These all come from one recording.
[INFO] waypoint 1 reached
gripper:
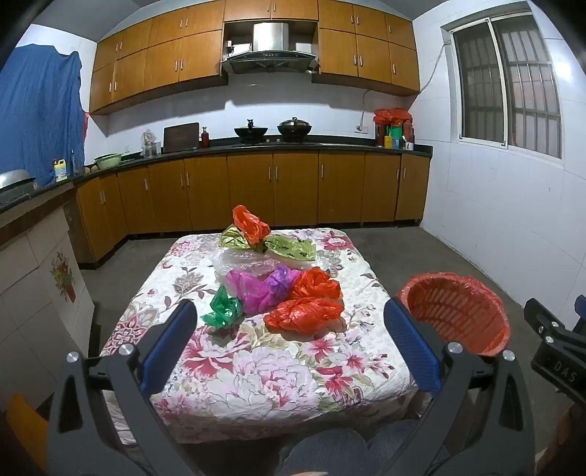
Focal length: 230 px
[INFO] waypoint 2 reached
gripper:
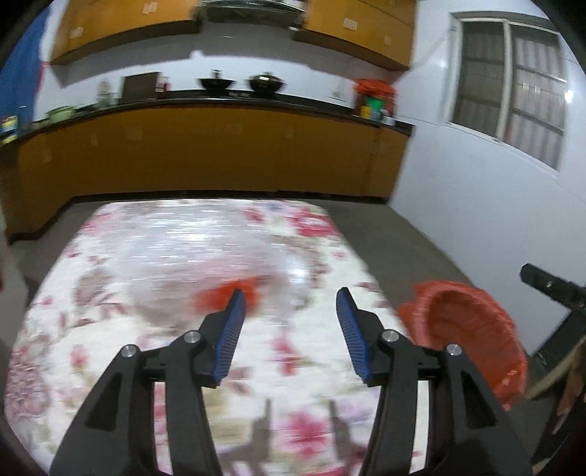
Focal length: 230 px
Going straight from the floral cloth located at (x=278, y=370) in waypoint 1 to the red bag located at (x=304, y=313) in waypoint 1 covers 0.097 metres.
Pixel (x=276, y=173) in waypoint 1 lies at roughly 1.803 metres from the camera.
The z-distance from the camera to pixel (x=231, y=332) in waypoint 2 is 0.085 metres.
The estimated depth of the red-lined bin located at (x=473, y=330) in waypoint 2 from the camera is 0.335 metres.
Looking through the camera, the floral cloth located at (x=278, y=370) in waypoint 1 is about 0.282 metres away.
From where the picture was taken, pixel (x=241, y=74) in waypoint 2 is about 1.611 metres away.
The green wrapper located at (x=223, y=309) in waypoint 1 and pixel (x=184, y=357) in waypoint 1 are 0.105 metres apart.
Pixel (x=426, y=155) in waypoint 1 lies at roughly 1.833 metres from the camera.
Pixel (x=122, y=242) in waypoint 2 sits 0.315 metres from the camera.
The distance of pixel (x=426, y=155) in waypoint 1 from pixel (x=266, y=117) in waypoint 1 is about 1.673 metres.
